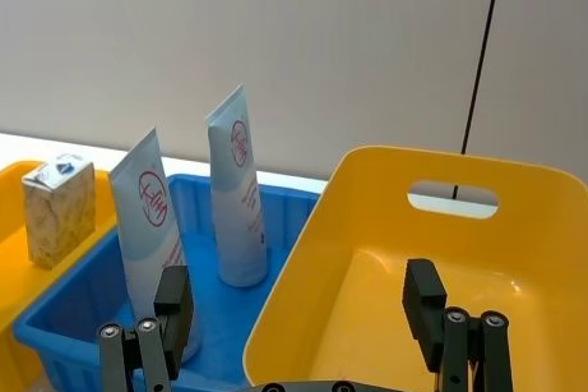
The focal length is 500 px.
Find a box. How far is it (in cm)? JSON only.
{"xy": [60, 189], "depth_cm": 43.1}
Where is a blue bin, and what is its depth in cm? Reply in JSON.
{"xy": [286, 208], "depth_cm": 47.5}
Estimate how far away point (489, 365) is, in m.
0.140
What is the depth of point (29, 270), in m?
0.478
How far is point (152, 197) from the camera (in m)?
0.327
